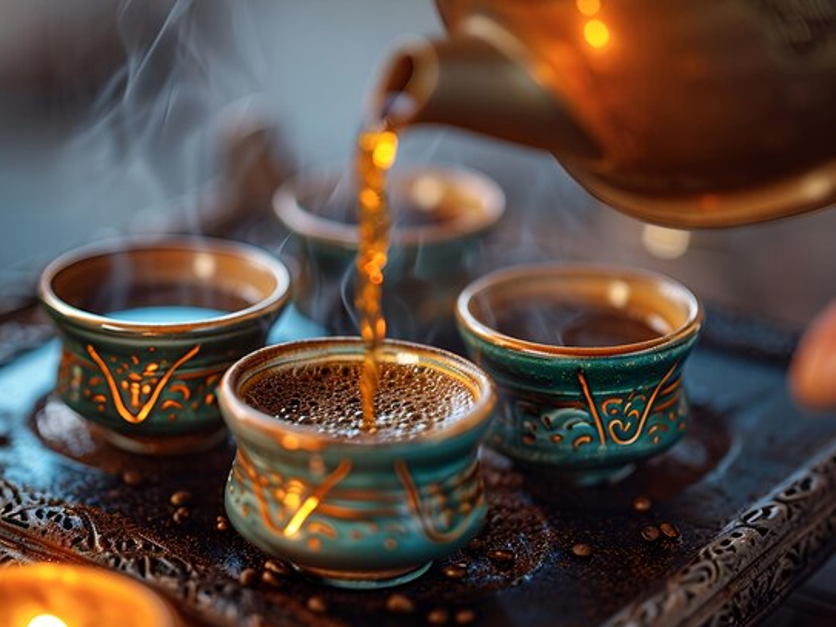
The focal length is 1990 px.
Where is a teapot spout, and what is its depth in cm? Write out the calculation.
Position in the image: (478, 96)
Edges: (387, 67), (598, 145)
Apparent size = √((598 - 387)² + (145 - 67)²) = 225 px
Actual size ≈ 6.3 cm
Depth = focal length × actual size / apparent size = 1990 × 6.3 / 225 = 55.7 cm
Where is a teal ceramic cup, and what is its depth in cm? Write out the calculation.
Position in the image: (353, 470)
Edges: (236, 458), (479, 479)
Apparent size = √((479 - 236)² + (479 - 458)²) = 244 px
Actual size ≈ 6.7 cm
Depth = focal length × actual size / apparent size = 1990 × 6.7 / 244 = 54.6 cm
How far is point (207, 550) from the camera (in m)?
0.58
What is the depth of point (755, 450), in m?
0.66
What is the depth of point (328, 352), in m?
0.60
